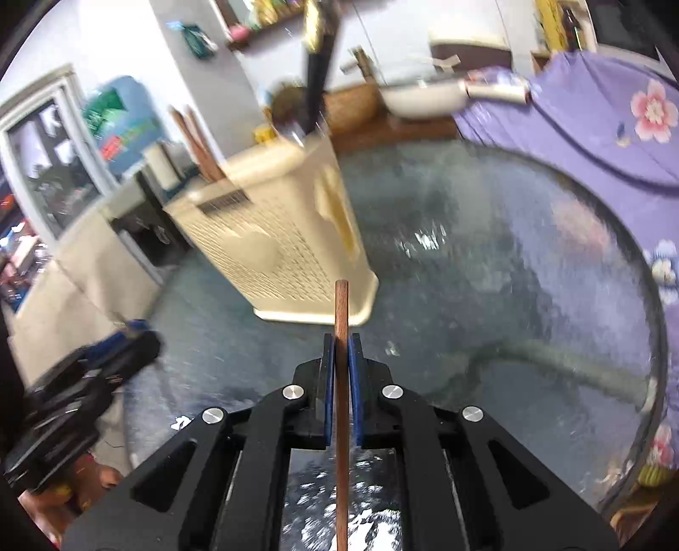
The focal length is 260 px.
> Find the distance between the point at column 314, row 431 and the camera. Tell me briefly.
Close to 6.6cm.
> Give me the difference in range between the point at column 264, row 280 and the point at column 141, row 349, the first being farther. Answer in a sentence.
I'd say 10.7cm.
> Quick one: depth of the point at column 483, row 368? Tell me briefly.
About 16.0cm from the camera.
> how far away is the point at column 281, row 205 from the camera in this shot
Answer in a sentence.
The depth is 14.8cm.
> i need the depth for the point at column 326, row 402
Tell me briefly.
7.7cm.
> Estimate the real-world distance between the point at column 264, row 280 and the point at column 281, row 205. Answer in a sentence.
The distance is about 8.9cm.
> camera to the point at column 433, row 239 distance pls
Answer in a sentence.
The point at column 433, row 239 sits about 27.6cm away.
